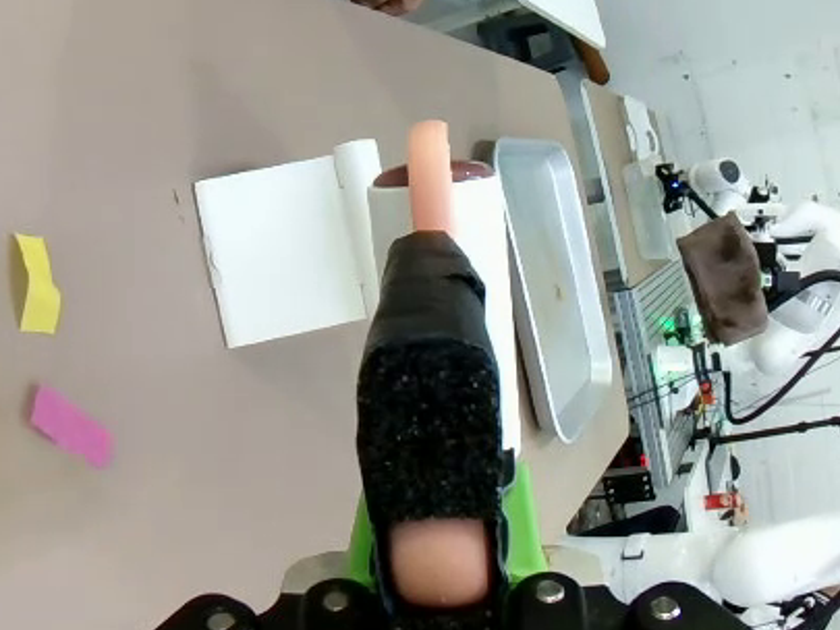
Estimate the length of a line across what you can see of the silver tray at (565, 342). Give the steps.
True span ≈ 36.2 cm
Opposite edges: (521, 139), (583, 429)
Span in pixels = √((583 − 521)² + (429 − 139)²) = 297 px
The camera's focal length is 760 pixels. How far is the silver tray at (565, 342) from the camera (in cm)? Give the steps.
Distance from the camera = focal length × true span / span in pixels = 760 × 36.2 / 297 = 92.6 cm
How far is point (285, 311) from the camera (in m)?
0.443
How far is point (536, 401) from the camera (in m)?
0.815
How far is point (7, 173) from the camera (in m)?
0.332
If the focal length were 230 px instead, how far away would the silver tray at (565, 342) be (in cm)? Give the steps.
Distance from the camera = focal length × true span / span in pixels = 230 × 36.2 / 297 = 28.0 cm
